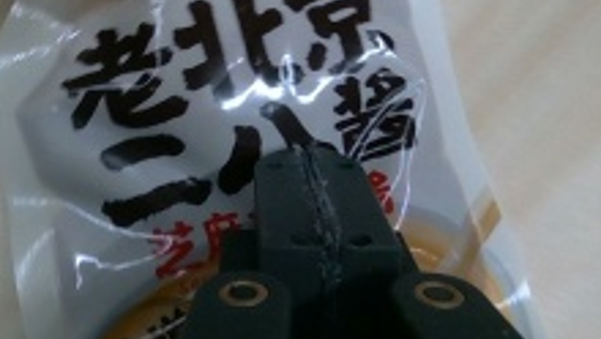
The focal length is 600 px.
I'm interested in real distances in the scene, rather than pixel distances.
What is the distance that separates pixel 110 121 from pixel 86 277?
0.02 meters

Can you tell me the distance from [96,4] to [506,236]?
0.283ft

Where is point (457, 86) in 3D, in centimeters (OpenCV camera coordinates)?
(3.3, -1.7, 12.7)

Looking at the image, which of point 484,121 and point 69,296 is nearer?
point 69,296

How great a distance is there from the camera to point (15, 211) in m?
0.09

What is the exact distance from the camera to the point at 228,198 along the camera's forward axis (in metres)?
0.09

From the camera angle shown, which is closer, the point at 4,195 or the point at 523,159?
the point at 4,195

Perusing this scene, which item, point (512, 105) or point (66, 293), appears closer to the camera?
point (66, 293)

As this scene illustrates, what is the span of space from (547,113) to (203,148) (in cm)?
7.8

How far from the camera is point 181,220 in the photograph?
0.09 metres

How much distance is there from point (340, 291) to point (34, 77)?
0.195ft

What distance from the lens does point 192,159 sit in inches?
3.59

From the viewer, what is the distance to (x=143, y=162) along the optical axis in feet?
0.30

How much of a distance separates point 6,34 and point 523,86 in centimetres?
10.3

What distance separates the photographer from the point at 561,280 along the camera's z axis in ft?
0.40

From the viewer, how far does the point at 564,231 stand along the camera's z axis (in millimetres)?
124

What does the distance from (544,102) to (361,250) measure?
7.4cm

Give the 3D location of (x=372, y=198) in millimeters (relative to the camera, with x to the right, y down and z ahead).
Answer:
(10, 4, 85)

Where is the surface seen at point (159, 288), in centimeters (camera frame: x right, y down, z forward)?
(-2.2, 1.8, 9.0)

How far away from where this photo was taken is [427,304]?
0.07 meters

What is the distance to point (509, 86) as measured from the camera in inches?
5.10
